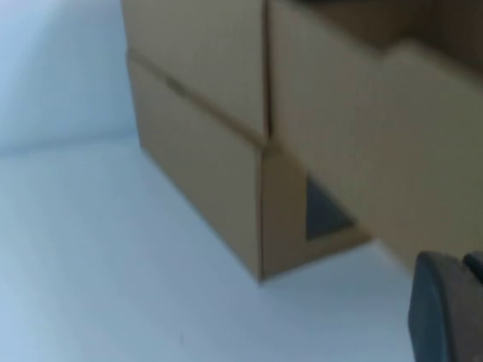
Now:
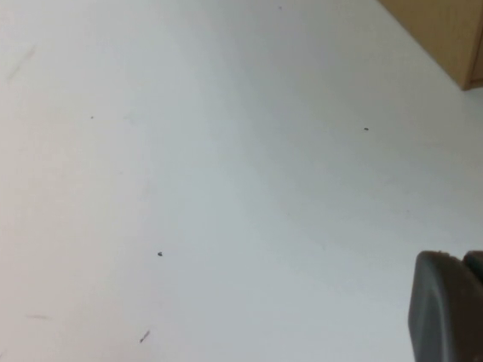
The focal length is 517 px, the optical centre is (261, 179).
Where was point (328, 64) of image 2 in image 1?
[149, 295]
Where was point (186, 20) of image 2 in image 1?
[11, 261]
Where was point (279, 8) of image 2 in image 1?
[103, 237]
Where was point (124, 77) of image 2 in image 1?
out of view
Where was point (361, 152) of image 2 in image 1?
out of view
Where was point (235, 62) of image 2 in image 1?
[62, 306]
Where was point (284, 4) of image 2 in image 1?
[106, 232]
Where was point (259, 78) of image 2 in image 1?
[86, 322]
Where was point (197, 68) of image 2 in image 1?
[24, 319]
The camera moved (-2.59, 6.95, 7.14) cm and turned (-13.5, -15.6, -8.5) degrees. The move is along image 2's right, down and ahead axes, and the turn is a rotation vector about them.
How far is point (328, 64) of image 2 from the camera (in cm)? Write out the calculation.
Same point in image 1: (149, 295)
Lens distortion: small
With the camera's turn undone = (149, 295) rotated by (13.5, 15.6, 8.5) degrees = (286, 163)
Disparity in y = 163 - 64 = 99 px
Pixels from centre = 163 - 179 = -16 px
Depth = (focal length * move down - pixels from centre * move ahead) / disparity = (517 * 6.95 - (-16) * 7.14) / 99 = (3593.15 - (-114.24)) / 99 = 3707.39 / 99 = 37.4 cm
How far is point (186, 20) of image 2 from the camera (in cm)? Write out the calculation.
Same point in image 1: (11, 261)
Lens distortion: small
With the camera's turn undone = (11, 261) rotated by (13.5, 15.6, 8.5) degrees = (169, 112)
Disparity in y = 112 - 20 = 92 px
Pixels from centre = 112 - 179 = -67 px
Depth = (focal length * move down - pixels from centre * move ahead) / disparity = (517 * 6.95 - (-67) * 7.14) / 92 = (3593.15 - (-478.38)) / 92 = 4071.53 / 92 = 44.3 cm
